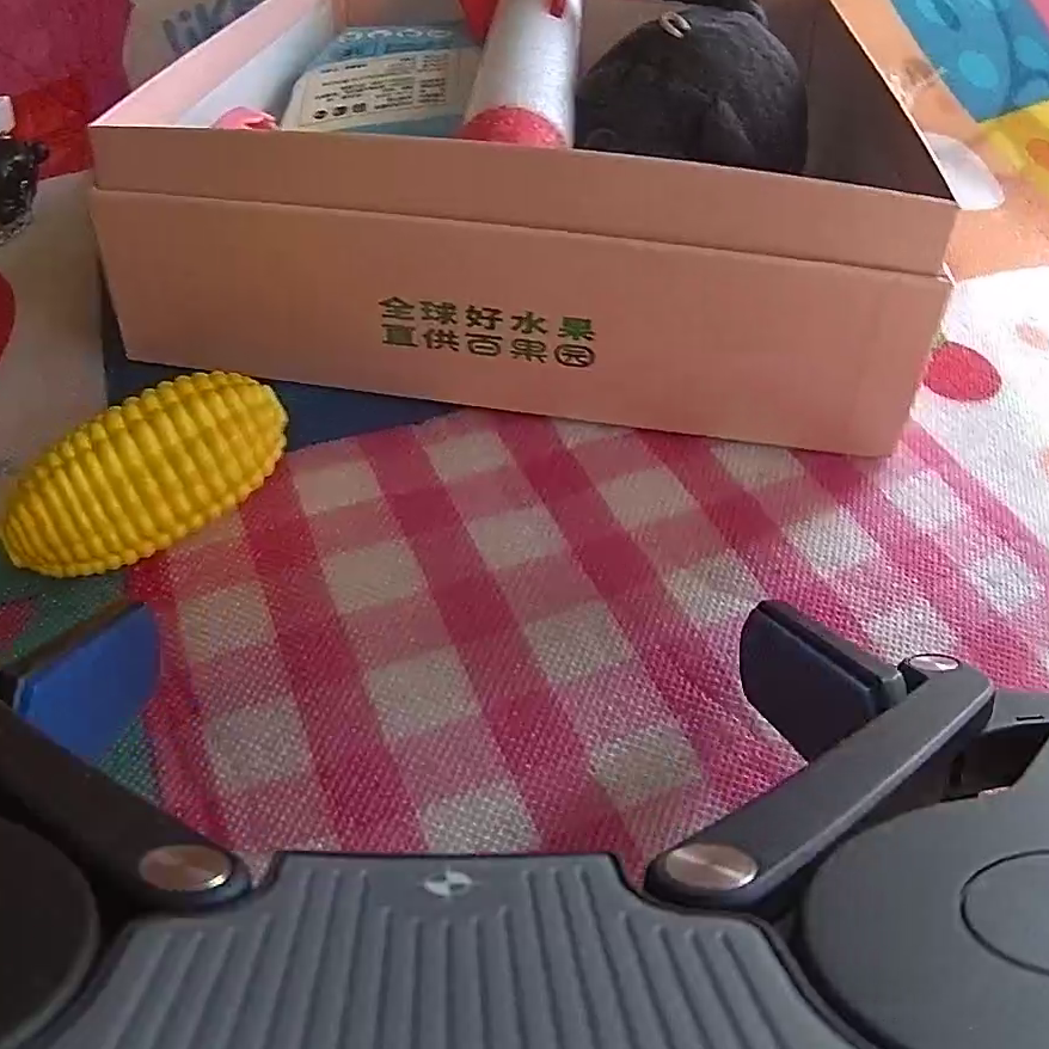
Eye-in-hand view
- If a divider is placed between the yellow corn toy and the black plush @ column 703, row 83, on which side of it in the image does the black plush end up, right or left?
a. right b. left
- a
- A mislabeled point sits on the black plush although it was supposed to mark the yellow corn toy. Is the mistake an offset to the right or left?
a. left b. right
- b
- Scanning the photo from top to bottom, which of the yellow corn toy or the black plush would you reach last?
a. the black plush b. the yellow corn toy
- b
